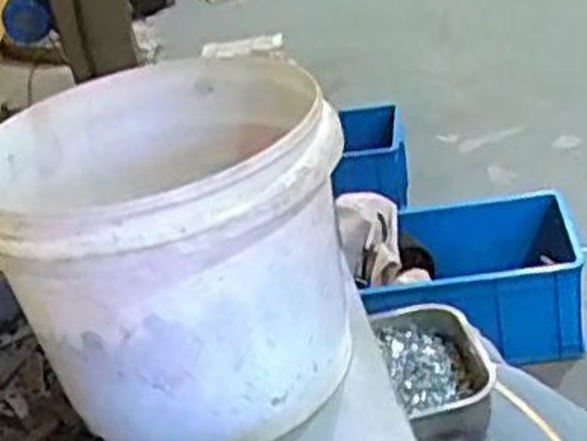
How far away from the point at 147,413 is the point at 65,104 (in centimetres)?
19.0

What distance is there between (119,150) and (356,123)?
181.0 cm

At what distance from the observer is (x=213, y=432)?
18.42 inches

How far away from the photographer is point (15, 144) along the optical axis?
1.727ft

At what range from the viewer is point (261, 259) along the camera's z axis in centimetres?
43.1

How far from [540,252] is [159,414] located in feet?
4.637

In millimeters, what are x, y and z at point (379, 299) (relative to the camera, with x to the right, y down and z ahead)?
(158, 146, 1696)

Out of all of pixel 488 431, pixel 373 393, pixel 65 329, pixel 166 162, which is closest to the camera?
pixel 65 329

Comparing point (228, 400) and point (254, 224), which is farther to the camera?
point (228, 400)

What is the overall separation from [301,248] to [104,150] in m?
0.173

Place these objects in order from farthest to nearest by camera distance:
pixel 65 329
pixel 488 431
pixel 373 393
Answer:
pixel 488 431, pixel 373 393, pixel 65 329

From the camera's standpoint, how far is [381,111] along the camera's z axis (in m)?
2.414

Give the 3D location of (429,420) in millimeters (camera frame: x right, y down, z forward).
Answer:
(117, 173, 792)

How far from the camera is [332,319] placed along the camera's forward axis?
0.501m

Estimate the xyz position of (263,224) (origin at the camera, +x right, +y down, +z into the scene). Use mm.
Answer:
(-14, 2, 419)

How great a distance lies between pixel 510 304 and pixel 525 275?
0.075 m

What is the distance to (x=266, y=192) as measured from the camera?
416 millimetres

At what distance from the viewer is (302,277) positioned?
46.5cm

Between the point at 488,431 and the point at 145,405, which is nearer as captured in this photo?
the point at 145,405

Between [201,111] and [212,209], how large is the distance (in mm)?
182

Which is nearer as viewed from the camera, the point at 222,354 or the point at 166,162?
the point at 222,354

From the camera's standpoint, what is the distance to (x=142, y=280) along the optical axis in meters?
0.413

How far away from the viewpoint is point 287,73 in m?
0.513
